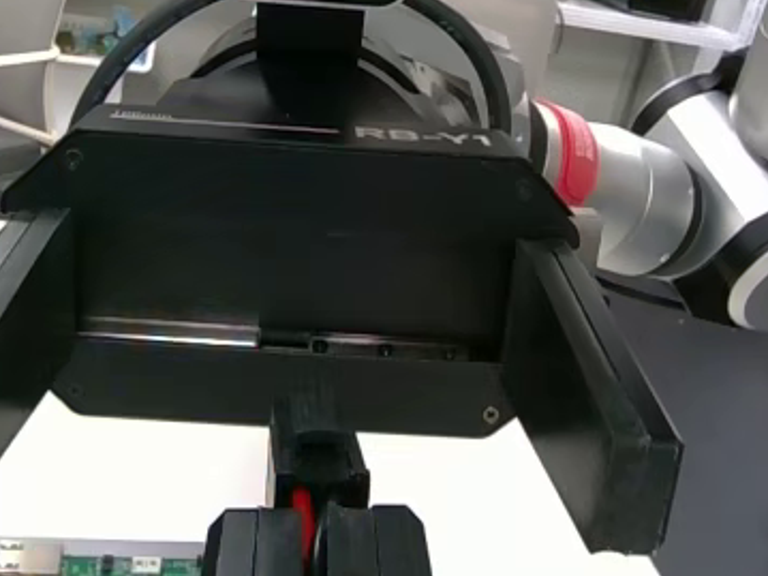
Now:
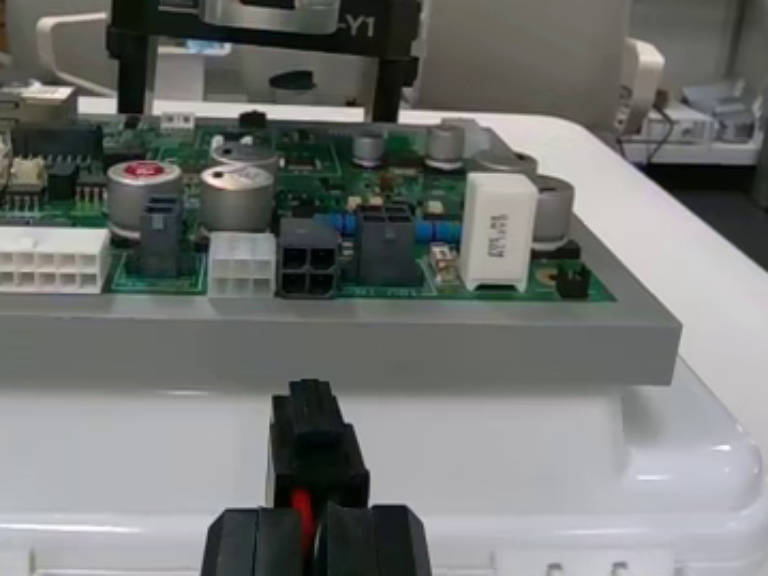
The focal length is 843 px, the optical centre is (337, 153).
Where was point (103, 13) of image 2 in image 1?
[31, 53]
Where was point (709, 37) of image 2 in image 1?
[610, 88]
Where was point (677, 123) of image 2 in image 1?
hidden
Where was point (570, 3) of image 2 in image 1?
hidden
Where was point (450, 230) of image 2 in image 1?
out of view
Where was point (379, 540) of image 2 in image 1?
on the gripper
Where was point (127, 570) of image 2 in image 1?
out of view
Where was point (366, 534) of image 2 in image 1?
on the gripper
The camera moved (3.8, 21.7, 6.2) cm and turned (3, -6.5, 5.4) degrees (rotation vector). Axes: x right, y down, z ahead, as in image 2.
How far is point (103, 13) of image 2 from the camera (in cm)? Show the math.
Same point in image 1: (31, 53)
Lens distortion: small
Without the rotation = (31, 53) rotated by (-3, 6.5, -5.4) degrees = (131, 124)
Disparity in y = 124 − 13 = 111 px
Pixels from centre = 124 − 153 = -29 px
Depth = (focal length × move down − pixels from centre × move ahead) / disparity = (843 × 21.7 − (-29) × 6.2) / 111 = (18293.1 − (-179.8)) / 111 = 18472.9 / 111 = 166.4 cm
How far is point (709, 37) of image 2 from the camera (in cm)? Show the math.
Same point in image 1: (610, 88)
Lens distortion: small
Without the rotation = (610, 88) rotated by (-3, 6.5, -5.4) degrees = (713, 99)
Disparity in y = 99 − 37 = 62 px
Pixels from centre = 99 − 153 = -54 px
Depth = (focal length × move down − pixels from centre × move ahead) / disparity = (843 × 21.7 − (-54) × 6.2) / 62 = (18293.1 − (-334.8)) / 62 = 18627.9 / 62 = 300.5 cm
